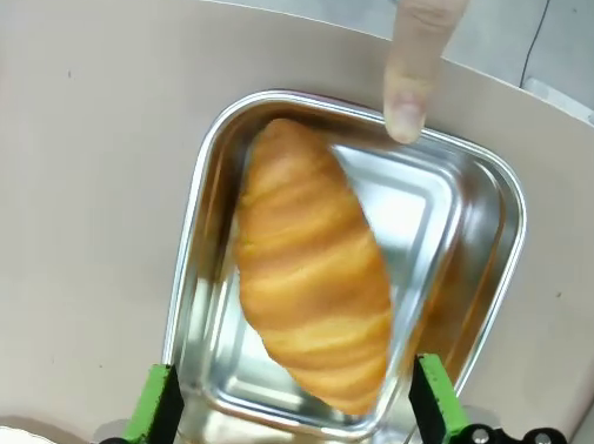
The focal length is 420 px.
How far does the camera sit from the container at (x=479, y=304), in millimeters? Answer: 164 millimeters
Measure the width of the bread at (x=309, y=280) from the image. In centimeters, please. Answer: 6.0 centimeters
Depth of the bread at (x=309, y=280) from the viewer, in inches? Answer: 6.5 inches
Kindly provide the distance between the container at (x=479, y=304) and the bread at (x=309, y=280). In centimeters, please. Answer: 7.3 centimeters
